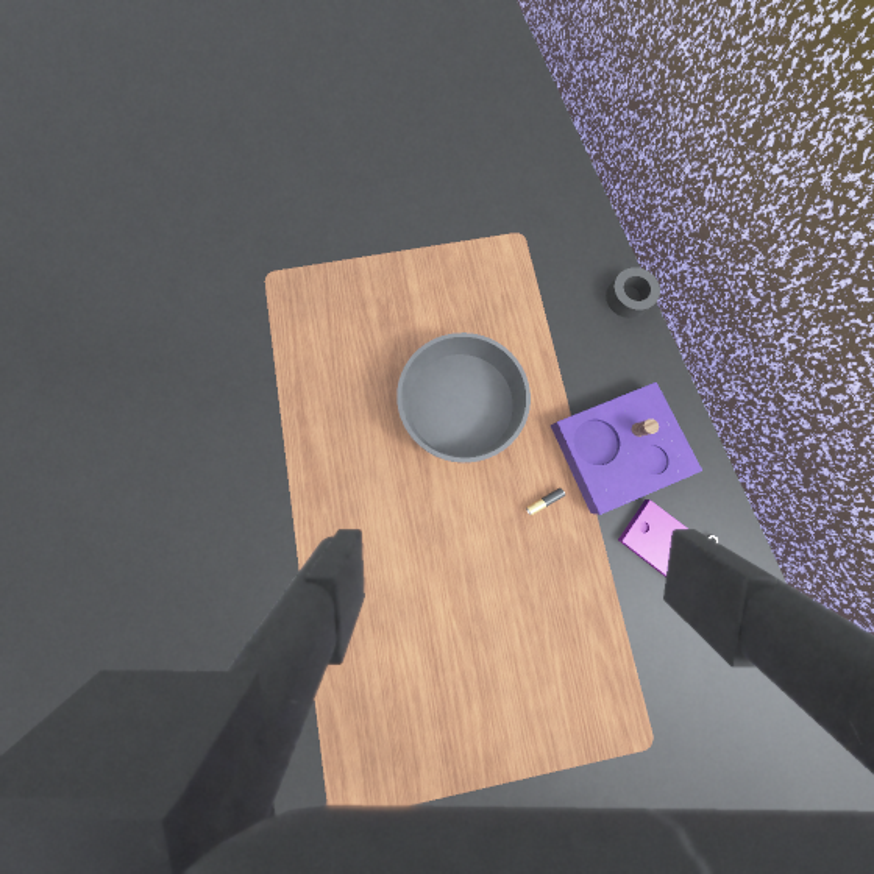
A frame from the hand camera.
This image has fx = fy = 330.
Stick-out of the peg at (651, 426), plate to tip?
2 cm
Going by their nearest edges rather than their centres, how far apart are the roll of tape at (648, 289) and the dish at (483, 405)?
15 cm
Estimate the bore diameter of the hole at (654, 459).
3 cm
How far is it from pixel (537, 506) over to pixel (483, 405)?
13 cm
